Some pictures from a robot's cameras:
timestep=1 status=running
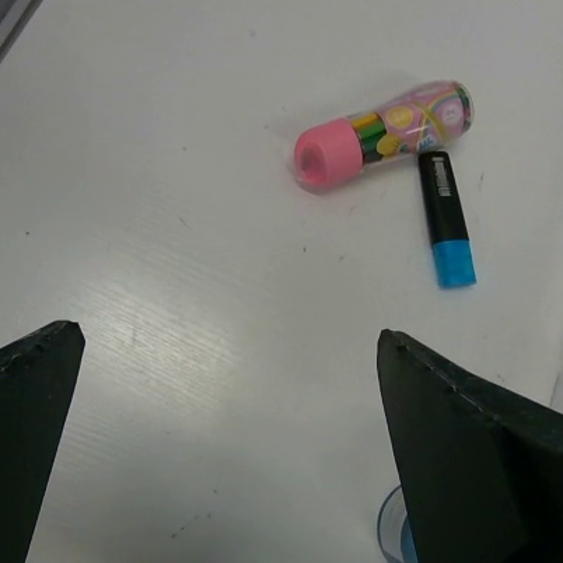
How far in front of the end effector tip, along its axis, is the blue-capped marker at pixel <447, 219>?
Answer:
The forward offset of the blue-capped marker at pixel <447, 219> from the gripper's fingertips along the gripper's pointing direction is 21 cm.
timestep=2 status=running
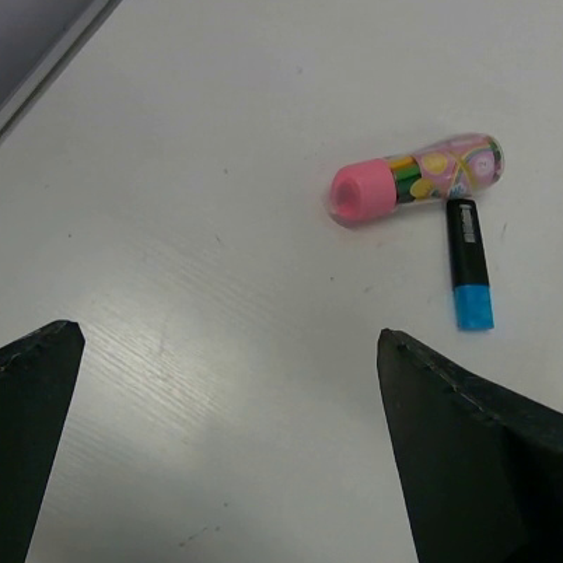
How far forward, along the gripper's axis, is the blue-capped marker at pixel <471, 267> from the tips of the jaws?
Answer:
The fingertips would draw even with the blue-capped marker at pixel <471, 267> after a forward move of 19 cm.
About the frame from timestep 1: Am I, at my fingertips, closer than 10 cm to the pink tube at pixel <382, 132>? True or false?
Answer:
false
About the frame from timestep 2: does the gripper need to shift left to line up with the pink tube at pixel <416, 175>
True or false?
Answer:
false
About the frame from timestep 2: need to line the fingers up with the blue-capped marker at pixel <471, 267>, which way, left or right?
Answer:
The lateral correction needed for the blue-capped marker at pixel <471, 267> is to the right.
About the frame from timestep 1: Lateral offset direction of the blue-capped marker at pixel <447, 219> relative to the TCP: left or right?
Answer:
The blue-capped marker at pixel <447, 219> is positioned to the gripper's right.
